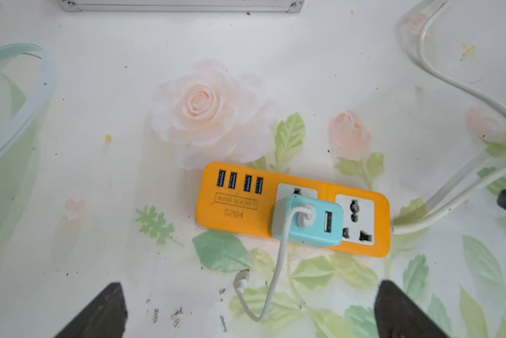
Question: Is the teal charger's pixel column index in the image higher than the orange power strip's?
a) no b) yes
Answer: b

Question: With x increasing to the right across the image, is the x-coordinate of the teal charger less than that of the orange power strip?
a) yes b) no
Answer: b

